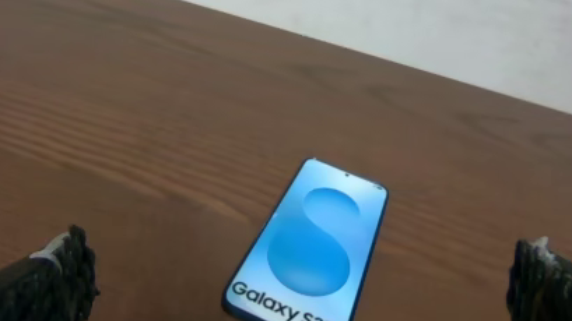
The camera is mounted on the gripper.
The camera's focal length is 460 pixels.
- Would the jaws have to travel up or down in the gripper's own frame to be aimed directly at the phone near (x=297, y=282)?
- down
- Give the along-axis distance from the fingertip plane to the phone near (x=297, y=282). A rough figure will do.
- ~13 cm
